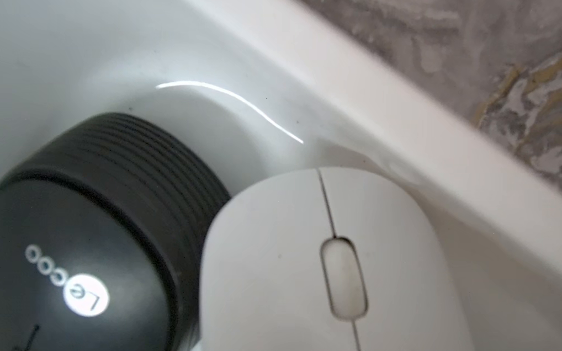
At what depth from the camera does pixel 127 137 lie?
91 millimetres

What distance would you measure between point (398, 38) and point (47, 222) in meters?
0.091

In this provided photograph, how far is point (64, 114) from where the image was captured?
103 mm

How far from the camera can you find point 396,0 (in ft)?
0.314

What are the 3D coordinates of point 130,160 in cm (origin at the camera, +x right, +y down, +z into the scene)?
(-3.1, -0.3, 8.7)

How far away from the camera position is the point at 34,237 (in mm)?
89

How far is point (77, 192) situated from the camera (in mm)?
85

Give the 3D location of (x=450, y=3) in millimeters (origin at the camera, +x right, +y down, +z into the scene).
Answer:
(44, -42, 92)

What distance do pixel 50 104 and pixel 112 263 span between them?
0.041 meters

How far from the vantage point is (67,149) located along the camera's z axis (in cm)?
8.9

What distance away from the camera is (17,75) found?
0.091 metres

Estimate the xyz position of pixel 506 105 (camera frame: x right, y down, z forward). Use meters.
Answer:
(0.060, -0.017, 0.091)

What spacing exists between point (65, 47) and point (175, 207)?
0.126ft

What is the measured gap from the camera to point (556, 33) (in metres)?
0.086

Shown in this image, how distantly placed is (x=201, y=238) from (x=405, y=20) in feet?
0.239

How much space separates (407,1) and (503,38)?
2.7cm

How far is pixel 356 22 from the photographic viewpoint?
3.90 inches

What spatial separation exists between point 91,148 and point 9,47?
22mm
